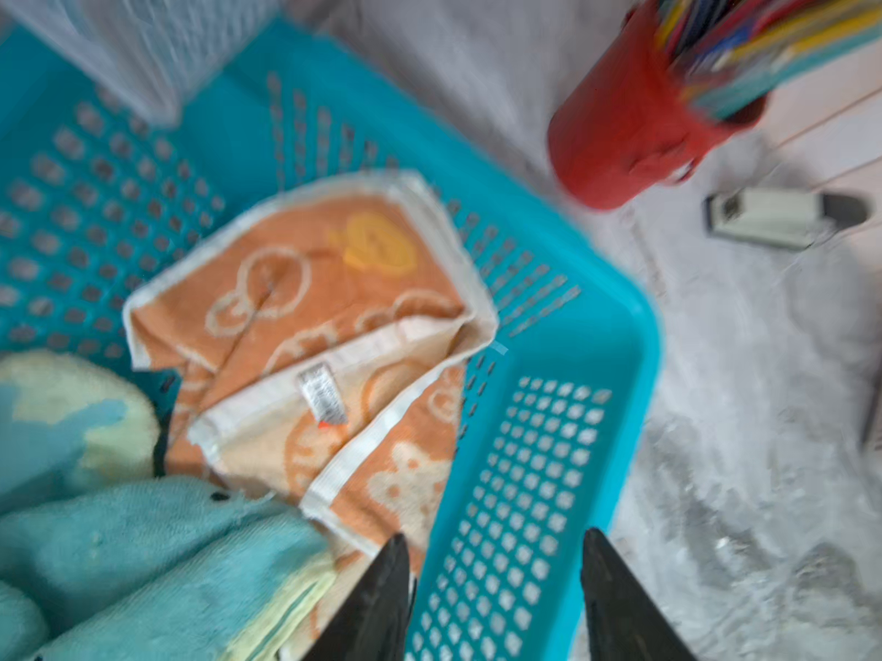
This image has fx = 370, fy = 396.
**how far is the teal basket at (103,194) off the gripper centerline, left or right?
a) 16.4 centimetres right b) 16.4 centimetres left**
b

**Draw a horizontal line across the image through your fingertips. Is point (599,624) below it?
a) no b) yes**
b

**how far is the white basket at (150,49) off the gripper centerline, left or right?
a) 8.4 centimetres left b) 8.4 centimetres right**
a

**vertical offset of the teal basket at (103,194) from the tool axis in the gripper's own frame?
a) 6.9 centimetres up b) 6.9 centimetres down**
a

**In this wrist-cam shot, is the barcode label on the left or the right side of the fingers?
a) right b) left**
b

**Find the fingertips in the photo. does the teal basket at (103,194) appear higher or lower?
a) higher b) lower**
a

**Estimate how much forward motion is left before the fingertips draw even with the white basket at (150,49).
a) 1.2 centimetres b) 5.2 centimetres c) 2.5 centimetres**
b

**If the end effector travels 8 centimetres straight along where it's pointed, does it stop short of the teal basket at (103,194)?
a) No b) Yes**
b

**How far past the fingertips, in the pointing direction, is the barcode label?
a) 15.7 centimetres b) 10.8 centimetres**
b

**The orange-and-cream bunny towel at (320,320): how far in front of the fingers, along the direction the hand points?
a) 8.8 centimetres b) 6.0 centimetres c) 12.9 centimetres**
c

